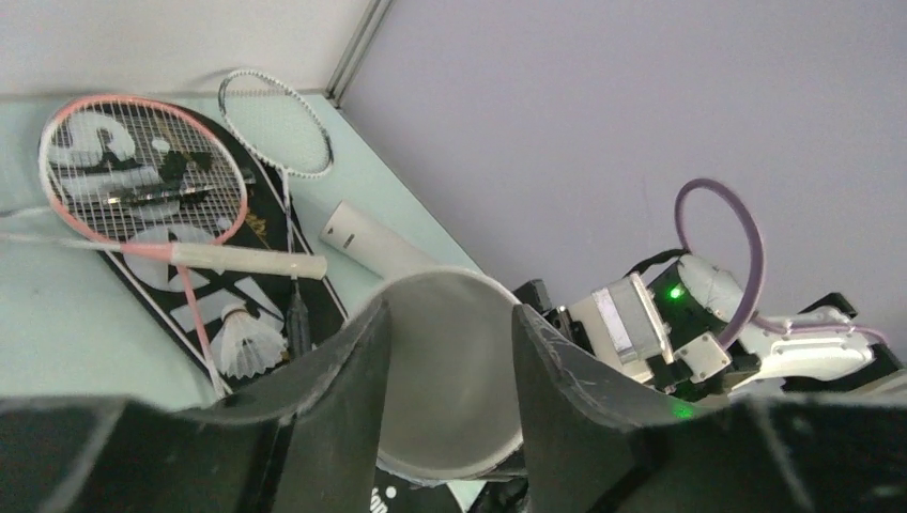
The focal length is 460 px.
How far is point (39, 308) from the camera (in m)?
0.416
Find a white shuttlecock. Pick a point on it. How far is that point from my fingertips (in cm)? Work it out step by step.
Where the fingertips would meet: pixel (449, 312), depth ≈ 14.9 cm
White shuttlecock: pixel (250, 344), depth ≈ 49.5 cm
Forward = object depth − fingertip depth = 49.5 − 14.9 = 34.6 cm
Right of the fingertips ≈ -22.1 cm
Down from the fingertips ≈ 7.6 cm
Straight-line distance = √(forward² + right² + down²) = √(34.6² + (-22.1)² + 7.6²) = 41.8 cm
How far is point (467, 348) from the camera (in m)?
0.159
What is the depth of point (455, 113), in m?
0.883
